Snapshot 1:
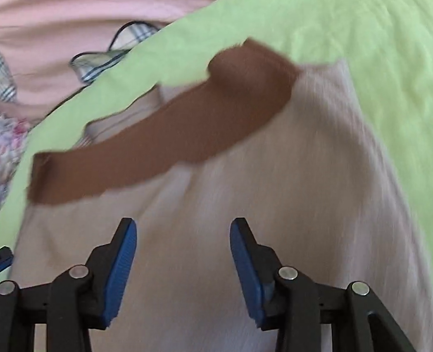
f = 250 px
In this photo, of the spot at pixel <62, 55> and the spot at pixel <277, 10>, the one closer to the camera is the spot at pixel <277, 10>.
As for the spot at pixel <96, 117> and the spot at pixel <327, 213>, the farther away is the spot at pixel <96, 117>.
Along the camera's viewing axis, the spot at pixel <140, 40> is 36.0 cm out.
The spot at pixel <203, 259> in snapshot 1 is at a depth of 16.7 cm.
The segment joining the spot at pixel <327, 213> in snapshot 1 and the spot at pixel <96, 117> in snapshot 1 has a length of 36.1 cm.
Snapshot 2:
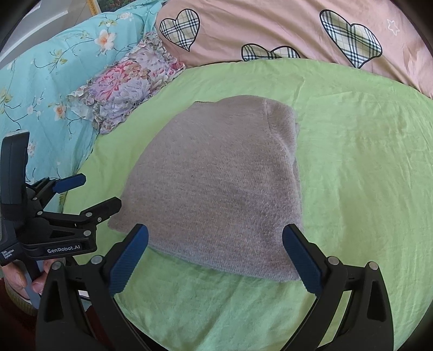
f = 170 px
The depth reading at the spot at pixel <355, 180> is 17.3 cm.
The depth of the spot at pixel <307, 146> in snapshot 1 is 15.9 cm.
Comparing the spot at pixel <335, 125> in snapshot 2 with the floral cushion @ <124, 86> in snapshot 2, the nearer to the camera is the spot at pixel <335, 125> in snapshot 2.
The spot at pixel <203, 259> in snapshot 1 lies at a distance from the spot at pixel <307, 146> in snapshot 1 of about 10.2 cm.
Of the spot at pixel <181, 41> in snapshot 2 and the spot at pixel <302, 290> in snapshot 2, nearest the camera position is the spot at pixel <302, 290> in snapshot 2.
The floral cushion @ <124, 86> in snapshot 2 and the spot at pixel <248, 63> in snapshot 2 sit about 43.5 cm from each other.
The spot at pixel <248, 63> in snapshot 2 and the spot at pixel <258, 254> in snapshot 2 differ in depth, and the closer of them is the spot at pixel <258, 254> in snapshot 2.
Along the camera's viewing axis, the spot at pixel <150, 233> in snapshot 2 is 15.7 cm out.
